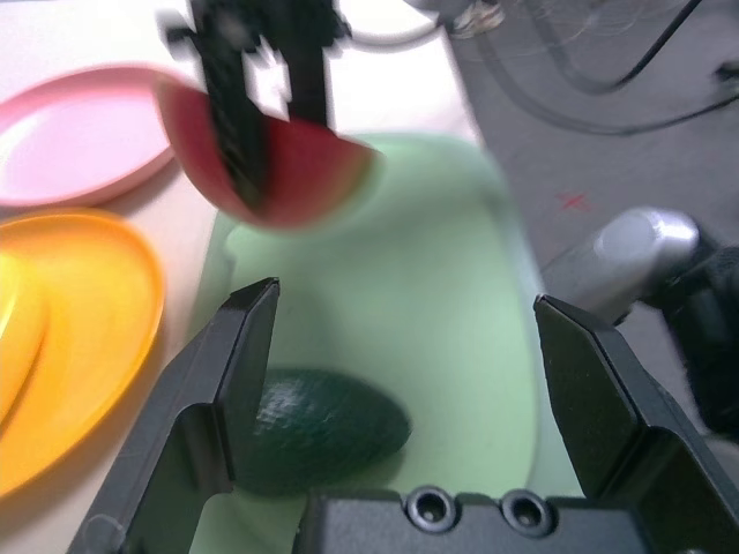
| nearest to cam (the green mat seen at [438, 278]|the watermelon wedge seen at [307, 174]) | The watermelon wedge |
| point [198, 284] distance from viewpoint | 314 mm |
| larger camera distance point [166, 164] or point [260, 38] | Point [166, 164] |
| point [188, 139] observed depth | 229 mm |
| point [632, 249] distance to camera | 450 mm |
